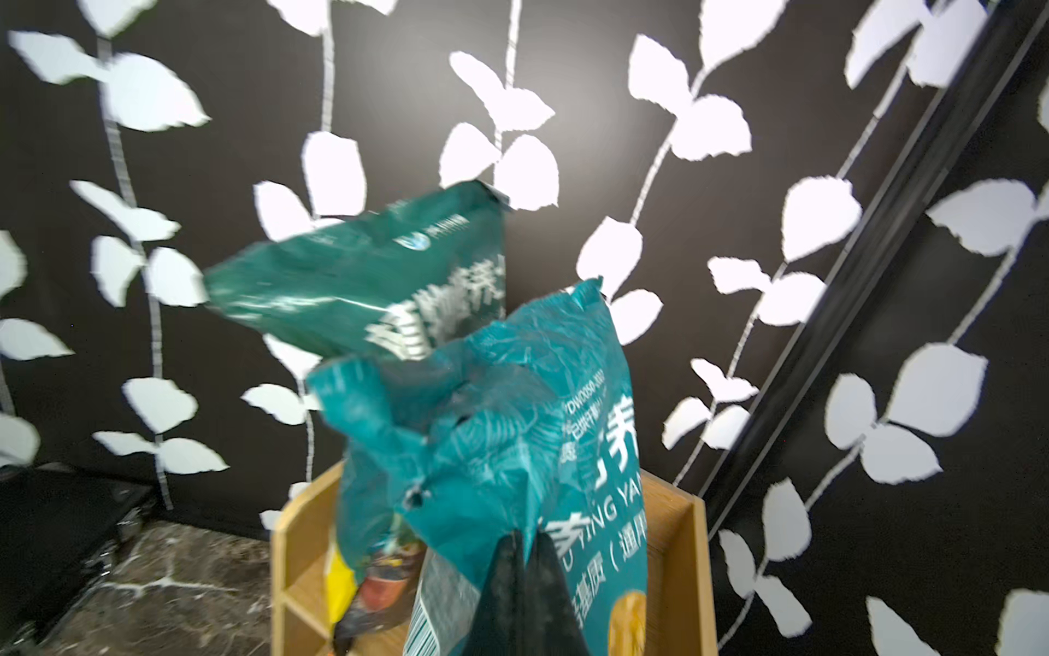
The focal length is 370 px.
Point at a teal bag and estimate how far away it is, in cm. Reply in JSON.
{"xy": [388, 283], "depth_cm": 19.1}
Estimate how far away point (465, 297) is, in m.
0.246
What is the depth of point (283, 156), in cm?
43.5
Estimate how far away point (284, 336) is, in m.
0.179
